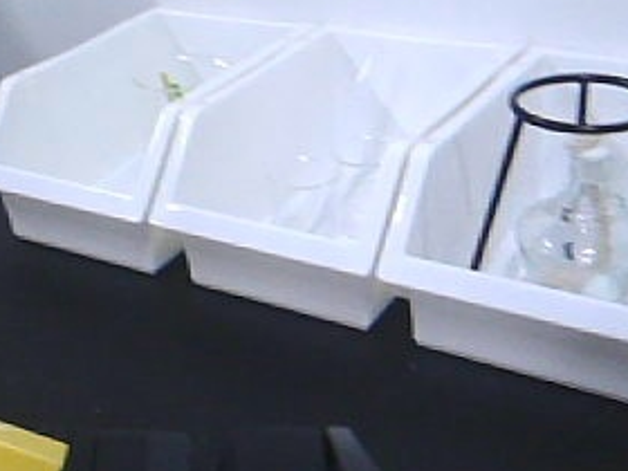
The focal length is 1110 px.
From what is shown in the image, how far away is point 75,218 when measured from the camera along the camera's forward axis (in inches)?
29.47

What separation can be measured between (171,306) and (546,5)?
1.049ft

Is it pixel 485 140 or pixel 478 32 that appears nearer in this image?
pixel 485 140

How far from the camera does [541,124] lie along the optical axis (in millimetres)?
619

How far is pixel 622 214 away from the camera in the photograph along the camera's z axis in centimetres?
65.4

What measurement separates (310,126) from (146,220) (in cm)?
17.0

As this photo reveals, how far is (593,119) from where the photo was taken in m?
0.678

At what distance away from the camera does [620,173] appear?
25.39 inches

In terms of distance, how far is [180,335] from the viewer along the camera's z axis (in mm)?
679

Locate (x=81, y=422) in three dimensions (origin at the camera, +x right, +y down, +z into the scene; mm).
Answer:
(-128, 104, 603)

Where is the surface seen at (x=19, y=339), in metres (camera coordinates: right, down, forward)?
(-0.184, 0.066, 0.682)

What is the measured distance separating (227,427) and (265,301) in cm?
12.5

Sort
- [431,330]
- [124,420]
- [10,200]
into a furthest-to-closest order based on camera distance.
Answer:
[10,200] > [431,330] > [124,420]

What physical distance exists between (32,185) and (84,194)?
45 mm

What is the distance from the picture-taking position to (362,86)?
0.833 m

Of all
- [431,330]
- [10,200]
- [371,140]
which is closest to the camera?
[431,330]

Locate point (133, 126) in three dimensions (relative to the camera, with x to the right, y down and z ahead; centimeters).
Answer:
(-14.5, -8.8, 88.3)

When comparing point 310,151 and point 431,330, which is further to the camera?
point 310,151

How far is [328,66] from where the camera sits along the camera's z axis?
822mm

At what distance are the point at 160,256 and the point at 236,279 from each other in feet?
0.221

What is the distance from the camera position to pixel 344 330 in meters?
0.676

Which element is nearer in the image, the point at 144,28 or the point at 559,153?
the point at 559,153

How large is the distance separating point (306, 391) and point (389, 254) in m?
0.090
